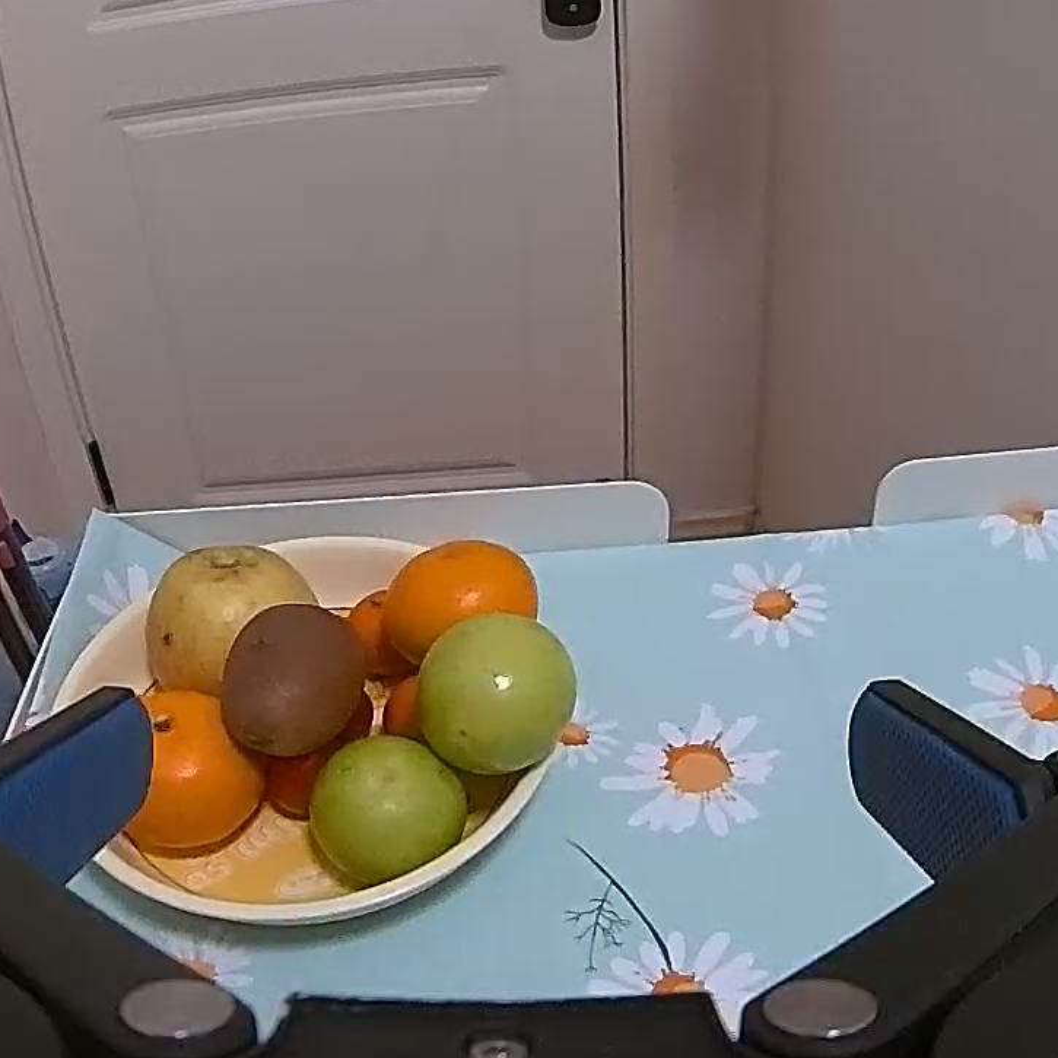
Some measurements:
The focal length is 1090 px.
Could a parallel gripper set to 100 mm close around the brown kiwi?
yes
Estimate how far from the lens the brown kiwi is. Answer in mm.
about 370 mm
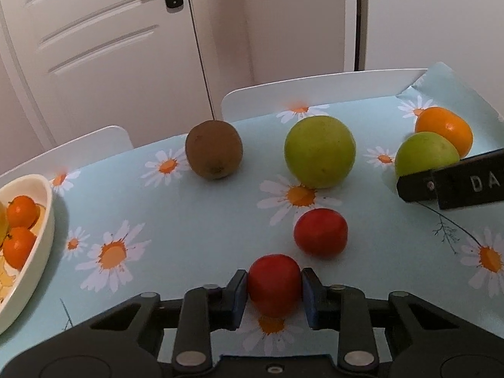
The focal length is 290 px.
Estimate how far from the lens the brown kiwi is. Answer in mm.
about 224 mm
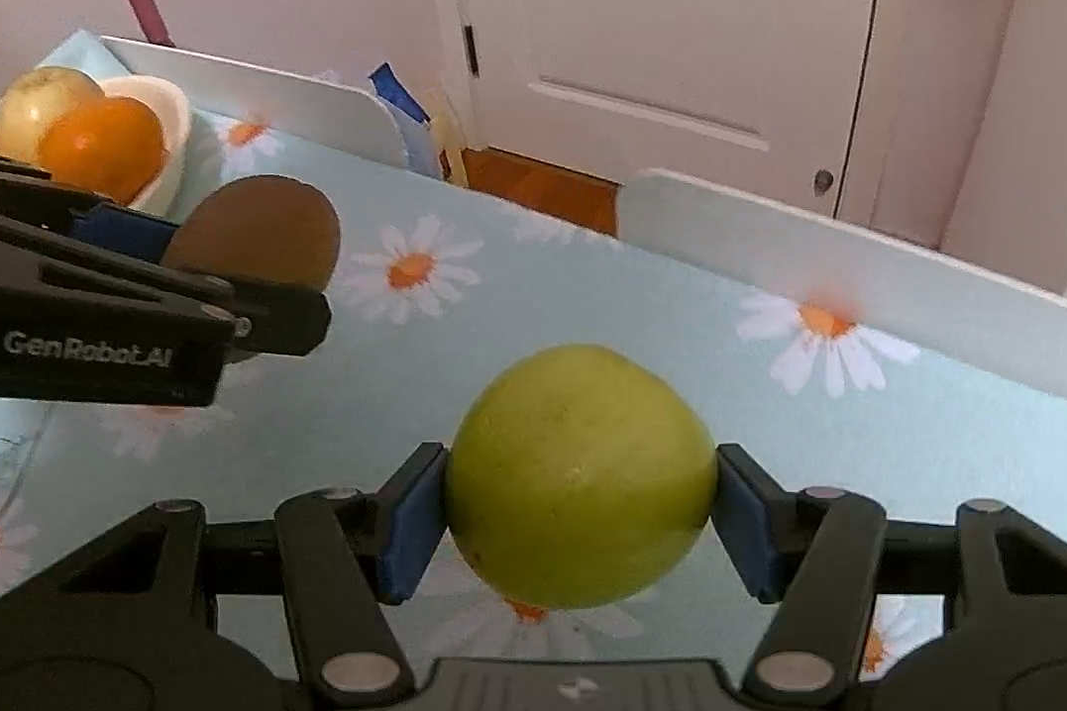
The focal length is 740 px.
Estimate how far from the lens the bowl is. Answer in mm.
about 284 mm
